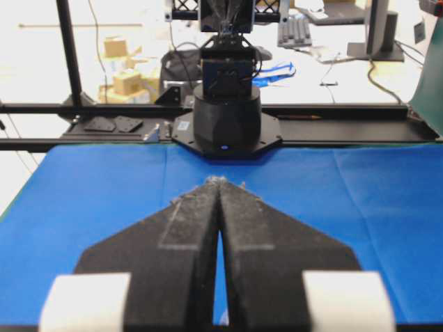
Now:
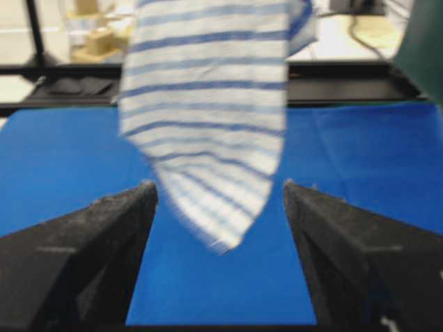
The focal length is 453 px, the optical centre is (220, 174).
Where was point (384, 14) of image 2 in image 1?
[402, 60]
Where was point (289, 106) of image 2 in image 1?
[311, 146]
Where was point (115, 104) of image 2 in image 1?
[147, 141]
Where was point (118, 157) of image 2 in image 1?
[149, 191]
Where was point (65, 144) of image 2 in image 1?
[100, 178]
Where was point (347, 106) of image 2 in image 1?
[366, 147]
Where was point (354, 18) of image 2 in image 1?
[372, 63]
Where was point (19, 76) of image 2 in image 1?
[56, 115]
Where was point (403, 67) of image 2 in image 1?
[420, 110]
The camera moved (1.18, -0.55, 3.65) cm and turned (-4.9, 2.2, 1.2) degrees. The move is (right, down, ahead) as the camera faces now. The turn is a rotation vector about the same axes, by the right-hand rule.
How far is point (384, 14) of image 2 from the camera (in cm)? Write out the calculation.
Match in image 1: (402, 60)
Lens distortion: small
With the camera's turn undone = (402, 60) rotated by (4.9, -2.2, -1.2) degrees = (384, 16)
Disparity in y = 16 - 14 = 2 px, too small to triangulate
Depth by eye ≈ 135.9 cm
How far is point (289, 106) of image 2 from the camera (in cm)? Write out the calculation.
Match in image 1: (311, 146)
Lens distortion: small
With the camera's turn undone = (311, 146) rotated by (4.9, -2.2, -1.2) degrees = (293, 105)
Disparity in x = 293 - 289 = 4 px, too small to triangulate
Depth by eye ≈ 78.5 cm
